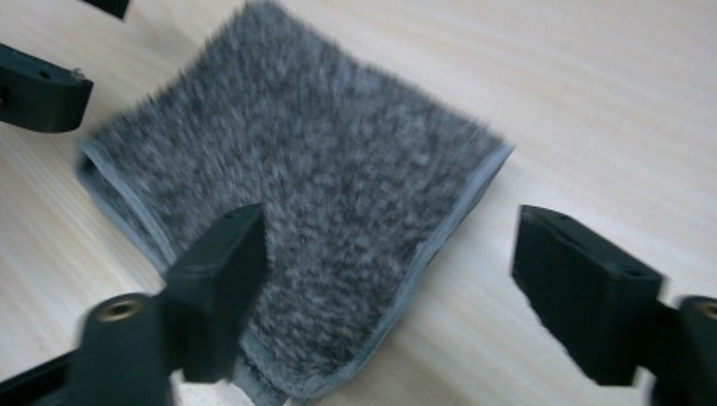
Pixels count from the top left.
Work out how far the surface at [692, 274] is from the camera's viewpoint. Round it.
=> The depth is 14 cm.
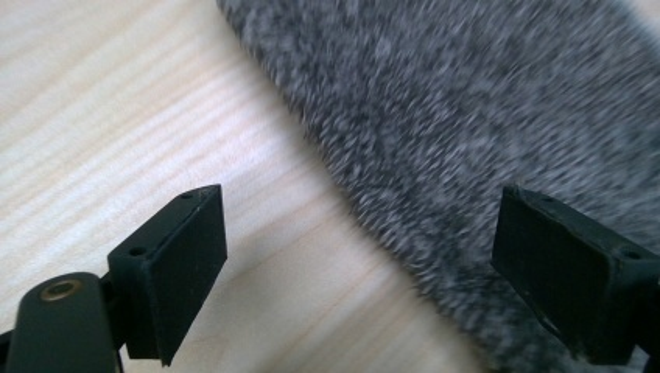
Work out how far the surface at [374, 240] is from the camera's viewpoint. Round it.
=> The depth is 12 cm.
